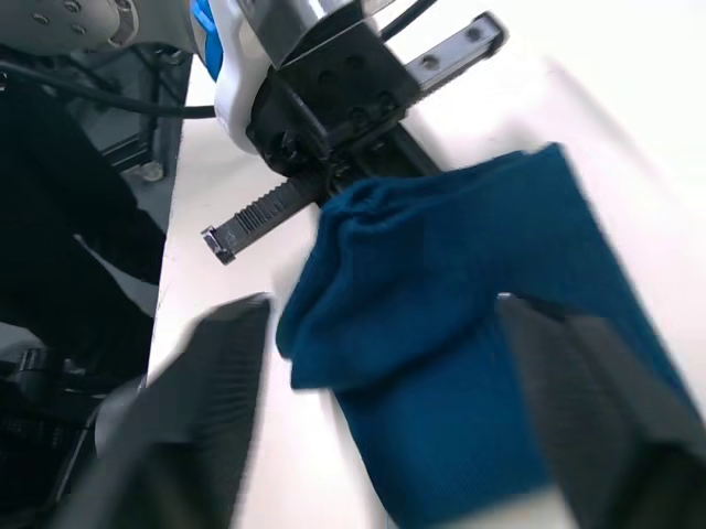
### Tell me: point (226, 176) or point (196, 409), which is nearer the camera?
Point (196, 409)

